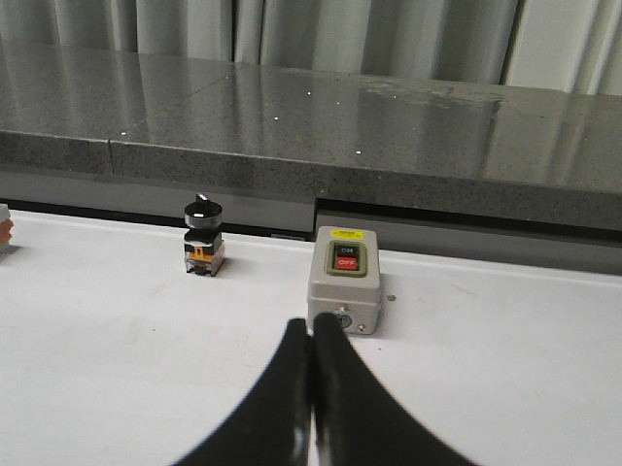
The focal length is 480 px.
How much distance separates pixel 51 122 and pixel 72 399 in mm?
351

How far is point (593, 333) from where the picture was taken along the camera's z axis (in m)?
0.423

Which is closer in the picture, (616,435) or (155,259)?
(616,435)

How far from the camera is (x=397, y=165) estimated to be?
0.501 metres

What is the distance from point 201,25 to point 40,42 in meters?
0.399

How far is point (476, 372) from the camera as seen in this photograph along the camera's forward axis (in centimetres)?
36.9

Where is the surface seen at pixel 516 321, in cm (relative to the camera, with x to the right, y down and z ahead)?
(18.6, 8.9, 43.0)

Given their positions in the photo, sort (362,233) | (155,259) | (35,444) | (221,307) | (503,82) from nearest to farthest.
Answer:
1. (35,444)
2. (221,307)
3. (362,233)
4. (155,259)
5. (503,82)

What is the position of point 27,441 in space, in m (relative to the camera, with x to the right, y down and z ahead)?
(-0.168, 0.132, 0.290)

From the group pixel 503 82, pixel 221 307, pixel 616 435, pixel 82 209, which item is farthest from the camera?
pixel 503 82

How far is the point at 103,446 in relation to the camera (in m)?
0.291

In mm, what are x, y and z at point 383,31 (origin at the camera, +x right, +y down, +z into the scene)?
(163, -411, 1040)

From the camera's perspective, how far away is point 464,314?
17.13 inches

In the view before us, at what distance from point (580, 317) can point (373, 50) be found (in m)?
0.768

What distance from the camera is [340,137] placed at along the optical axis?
0.587m

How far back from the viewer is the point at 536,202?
1.566 feet

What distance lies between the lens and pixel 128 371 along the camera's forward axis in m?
0.347

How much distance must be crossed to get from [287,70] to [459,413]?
2.722ft

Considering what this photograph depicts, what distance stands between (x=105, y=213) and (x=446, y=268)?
1.276ft

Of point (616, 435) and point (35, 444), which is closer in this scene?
point (35, 444)

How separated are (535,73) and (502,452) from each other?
90.2 cm

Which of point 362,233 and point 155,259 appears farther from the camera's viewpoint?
point 155,259

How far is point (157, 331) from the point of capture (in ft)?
1.270
